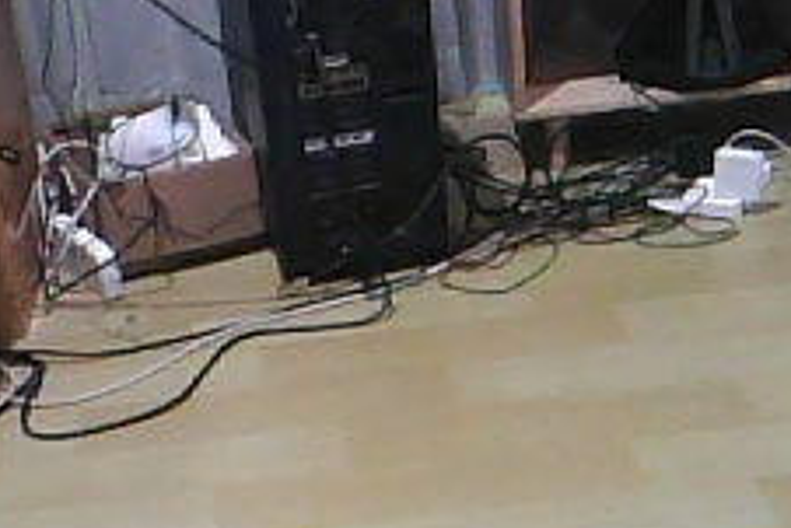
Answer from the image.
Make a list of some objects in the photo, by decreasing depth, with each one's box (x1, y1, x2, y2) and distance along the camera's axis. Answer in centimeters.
- white power adapter: [49, 213, 122, 301], 261.0 cm
- white power adapter: [672, 140, 774, 220], 260.9 cm

